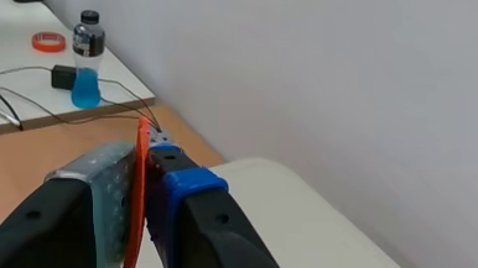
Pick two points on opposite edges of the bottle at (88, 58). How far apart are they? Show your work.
Physical size ≈ 22.3 cm
Endpoints: (87, 108), (89, 10)
Apparent size = sqrt((89 - 87)^2 + (108 - 10)^2) = 98 px
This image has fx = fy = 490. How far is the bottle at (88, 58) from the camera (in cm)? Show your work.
Depth = focal length * physical size / apparent size = 490 * 22.3 / 98 = 111.5 cm
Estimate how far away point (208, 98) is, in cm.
104.7
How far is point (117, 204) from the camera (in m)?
0.11
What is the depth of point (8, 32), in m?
1.34
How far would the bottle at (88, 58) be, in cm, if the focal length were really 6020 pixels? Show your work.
Depth = focal length * physical size / apparent size = 6020 * 22.3 / 98 = 1369.9 cm
